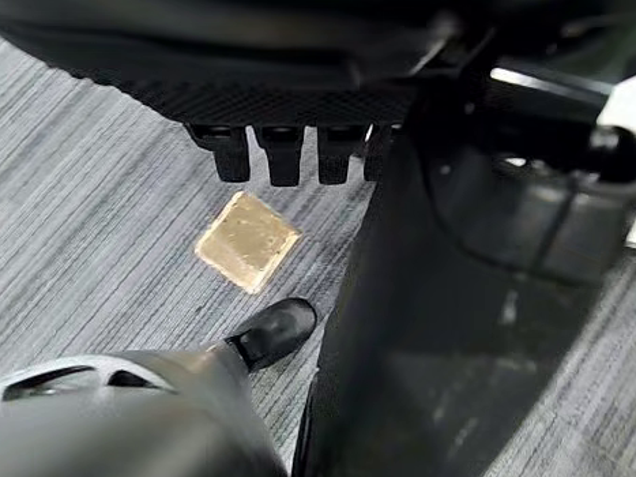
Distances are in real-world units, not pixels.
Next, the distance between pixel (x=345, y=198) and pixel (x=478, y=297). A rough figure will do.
around 22in

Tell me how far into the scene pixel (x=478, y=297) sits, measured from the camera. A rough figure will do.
around 2in

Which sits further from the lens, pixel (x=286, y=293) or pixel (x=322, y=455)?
pixel (x=286, y=293)

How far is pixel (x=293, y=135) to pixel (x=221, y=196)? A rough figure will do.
around 20in

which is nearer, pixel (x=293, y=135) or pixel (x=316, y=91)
pixel (x=316, y=91)

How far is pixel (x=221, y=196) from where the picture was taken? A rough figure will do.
around 23in

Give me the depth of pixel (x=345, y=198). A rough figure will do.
around 24in

